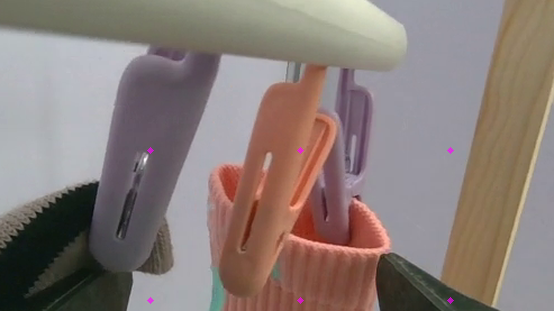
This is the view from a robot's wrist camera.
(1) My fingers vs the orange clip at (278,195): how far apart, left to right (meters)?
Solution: Right by 0.007 metres
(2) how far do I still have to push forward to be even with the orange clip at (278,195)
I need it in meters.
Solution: 0.007 metres
